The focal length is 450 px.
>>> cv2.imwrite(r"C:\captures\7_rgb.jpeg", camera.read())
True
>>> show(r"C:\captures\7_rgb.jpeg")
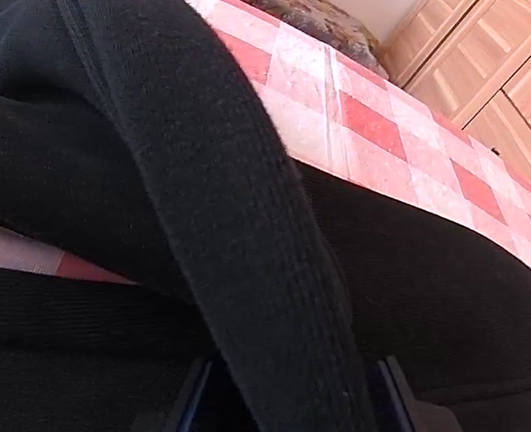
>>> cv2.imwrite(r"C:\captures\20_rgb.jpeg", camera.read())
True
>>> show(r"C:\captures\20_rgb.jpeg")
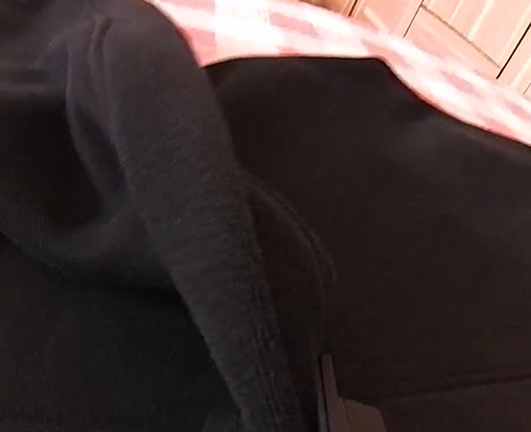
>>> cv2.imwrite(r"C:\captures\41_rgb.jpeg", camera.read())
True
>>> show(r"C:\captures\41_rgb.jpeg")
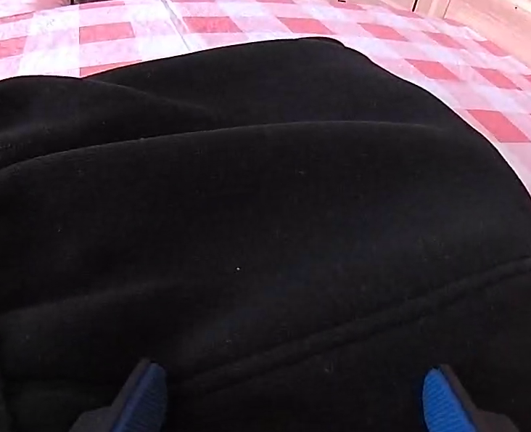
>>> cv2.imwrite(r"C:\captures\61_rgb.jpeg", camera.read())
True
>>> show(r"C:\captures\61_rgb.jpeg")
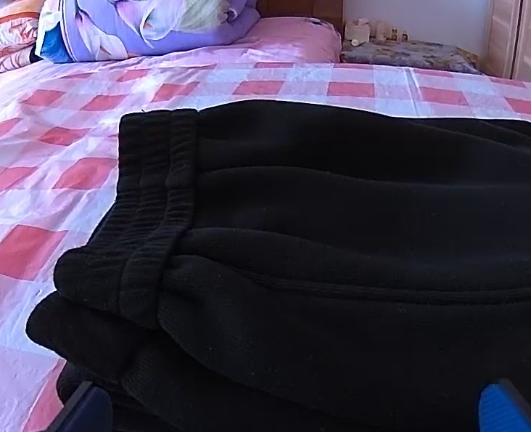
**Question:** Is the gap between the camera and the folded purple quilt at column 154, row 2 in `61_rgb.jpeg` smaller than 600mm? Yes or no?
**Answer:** no

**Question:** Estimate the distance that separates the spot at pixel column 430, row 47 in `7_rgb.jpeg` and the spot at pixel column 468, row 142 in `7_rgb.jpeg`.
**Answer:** The vector from the spot at pixel column 430, row 47 in `7_rgb.jpeg` to the spot at pixel column 468, row 142 in `7_rgb.jpeg` has a length of 987mm.

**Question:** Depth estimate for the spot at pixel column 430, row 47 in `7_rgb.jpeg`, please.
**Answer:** The distance from the camera to the spot at pixel column 430, row 47 in `7_rgb.jpeg` is 1267mm.

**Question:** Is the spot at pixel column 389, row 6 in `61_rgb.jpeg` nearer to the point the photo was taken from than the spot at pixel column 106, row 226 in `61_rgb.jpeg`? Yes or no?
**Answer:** no

